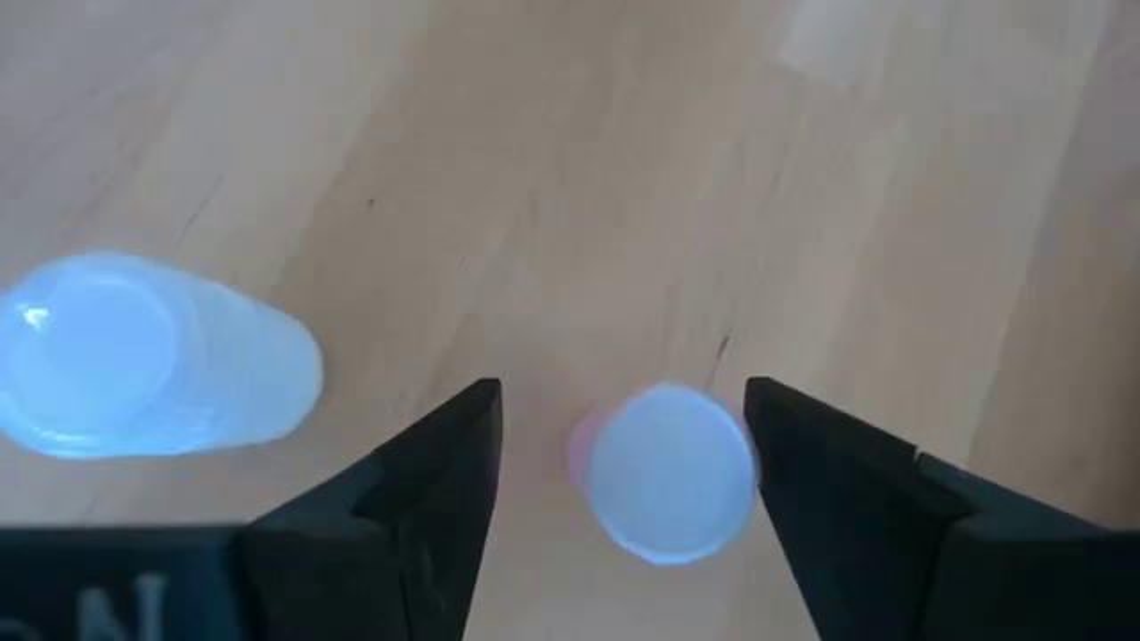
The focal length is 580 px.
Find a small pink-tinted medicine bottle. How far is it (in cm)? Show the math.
Pixel: (663, 467)
Edges: (631, 398), (707, 556)
Size in the image = √((707 - 631)² + (556 - 398)²) = 175 px
Actual size ≈ 2.6 cm
Distance = focal length × actual size / size in the image = 580 × 2.6 / 175 = 8.6 cm
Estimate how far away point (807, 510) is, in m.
0.083
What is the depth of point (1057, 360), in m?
0.166
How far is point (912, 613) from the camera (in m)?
0.062
